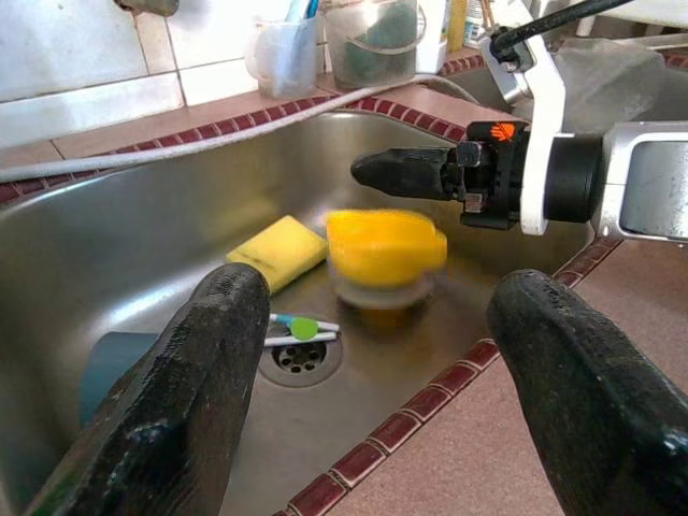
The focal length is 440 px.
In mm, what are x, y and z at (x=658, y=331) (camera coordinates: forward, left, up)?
(214, -157, -38)

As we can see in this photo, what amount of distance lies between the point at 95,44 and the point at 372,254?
315 mm

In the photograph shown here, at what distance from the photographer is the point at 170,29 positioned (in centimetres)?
42.2

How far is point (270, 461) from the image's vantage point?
32.6 centimetres

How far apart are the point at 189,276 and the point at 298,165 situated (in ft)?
0.554

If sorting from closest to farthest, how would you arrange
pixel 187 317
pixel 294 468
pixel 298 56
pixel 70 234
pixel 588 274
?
pixel 187 317 < pixel 588 274 < pixel 294 468 < pixel 70 234 < pixel 298 56

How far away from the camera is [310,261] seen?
47.3 centimetres

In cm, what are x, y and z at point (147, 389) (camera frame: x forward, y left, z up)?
(6.1, 2.8, -1.9)

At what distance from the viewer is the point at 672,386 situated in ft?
0.204

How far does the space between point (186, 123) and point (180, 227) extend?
105 mm

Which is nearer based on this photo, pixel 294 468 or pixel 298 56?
pixel 294 468

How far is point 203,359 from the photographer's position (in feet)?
0.220

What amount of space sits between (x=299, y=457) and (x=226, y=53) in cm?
41.0

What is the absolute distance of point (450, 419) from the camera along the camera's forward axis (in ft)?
0.579

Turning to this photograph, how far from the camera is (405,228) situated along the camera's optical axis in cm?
44.0

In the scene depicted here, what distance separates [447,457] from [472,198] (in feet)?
0.451

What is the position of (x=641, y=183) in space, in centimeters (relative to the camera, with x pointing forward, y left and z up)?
(20.2, -14.0, 3.4)

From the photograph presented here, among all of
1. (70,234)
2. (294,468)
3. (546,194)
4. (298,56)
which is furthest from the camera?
(298,56)

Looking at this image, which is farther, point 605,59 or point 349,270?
point 605,59

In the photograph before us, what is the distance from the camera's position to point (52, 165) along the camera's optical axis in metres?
0.336

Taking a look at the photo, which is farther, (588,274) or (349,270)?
(349,270)

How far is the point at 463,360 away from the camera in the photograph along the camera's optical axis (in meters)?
0.202

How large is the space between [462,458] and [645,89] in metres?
0.752
